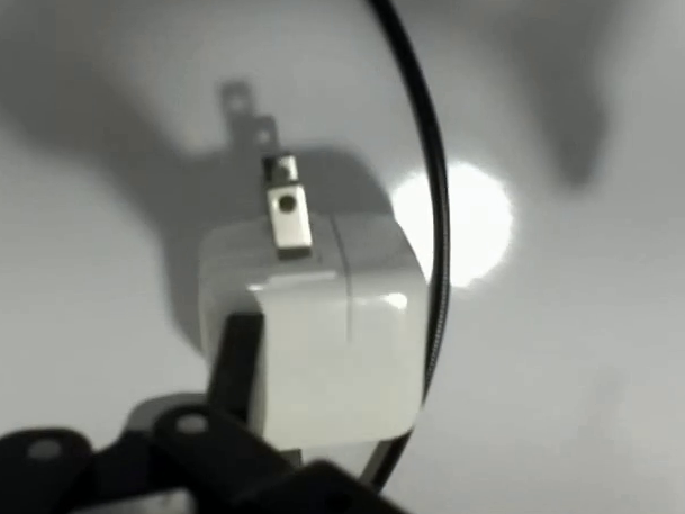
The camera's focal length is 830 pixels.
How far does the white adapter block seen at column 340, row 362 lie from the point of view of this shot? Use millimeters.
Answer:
171mm
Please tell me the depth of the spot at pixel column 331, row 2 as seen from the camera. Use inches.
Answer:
6.4in
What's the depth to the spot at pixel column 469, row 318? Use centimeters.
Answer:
20.7cm
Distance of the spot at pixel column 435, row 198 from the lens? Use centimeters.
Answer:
18.7cm
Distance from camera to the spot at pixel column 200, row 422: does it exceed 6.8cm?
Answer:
yes
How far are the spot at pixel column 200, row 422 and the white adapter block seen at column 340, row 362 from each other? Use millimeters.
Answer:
59mm
